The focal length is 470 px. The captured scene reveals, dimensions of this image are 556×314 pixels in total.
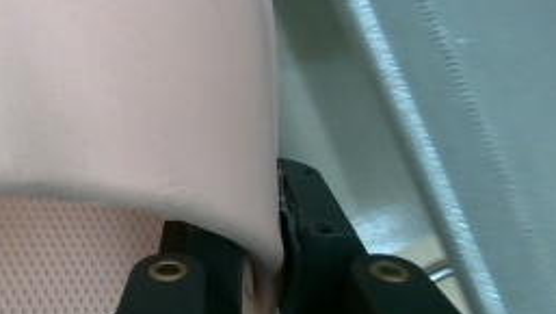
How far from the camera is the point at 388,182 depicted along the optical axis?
0.34m

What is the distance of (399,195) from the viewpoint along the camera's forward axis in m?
0.34

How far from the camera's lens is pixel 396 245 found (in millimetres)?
336

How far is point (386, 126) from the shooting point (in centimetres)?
34.6

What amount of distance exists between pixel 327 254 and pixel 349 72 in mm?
282

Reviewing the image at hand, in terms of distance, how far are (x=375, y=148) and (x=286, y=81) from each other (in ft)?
0.26

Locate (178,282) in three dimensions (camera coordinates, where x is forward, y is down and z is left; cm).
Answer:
(6.7, 1.8, 1.5)

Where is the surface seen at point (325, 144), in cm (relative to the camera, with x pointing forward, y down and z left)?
(33.5, -0.9, -3.2)

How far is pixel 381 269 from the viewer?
0.07 meters

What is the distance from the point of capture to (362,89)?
0.35 metres

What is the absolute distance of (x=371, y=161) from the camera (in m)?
0.34

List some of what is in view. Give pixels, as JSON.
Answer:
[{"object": "slipper", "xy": [81, 72]}]

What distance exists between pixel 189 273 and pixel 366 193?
0.28 metres

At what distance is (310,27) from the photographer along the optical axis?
0.35 metres
